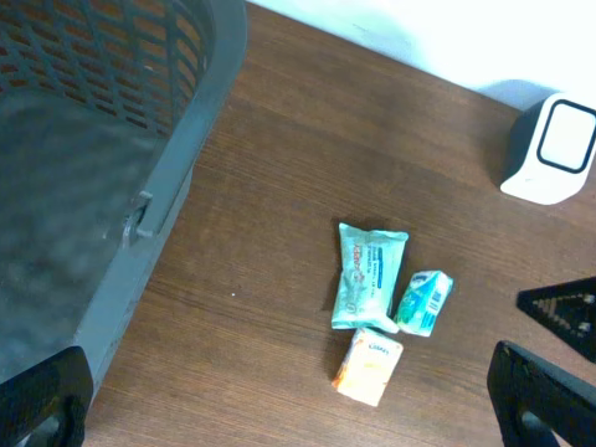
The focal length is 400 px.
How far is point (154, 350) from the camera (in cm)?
44.6
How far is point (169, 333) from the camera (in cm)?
45.3
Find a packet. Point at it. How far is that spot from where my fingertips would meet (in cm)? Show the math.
Where the fingertips would meet: pixel (288, 367), depth ≈ 9.5 cm
Packet: pixel (373, 248), depth ≈ 49.1 cm
Ahead = object depth − fingertip depth = 49.1 − 9.5 = 39.6 cm
Right of the fingertips ≈ 9.8 cm
Down from the fingertips ≈ -0.5 cm
Distance = √(ahead² + right² + down²) = √(39.6² + 9.8² + (-0.5)²) = 40.8 cm
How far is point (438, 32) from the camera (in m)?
0.522
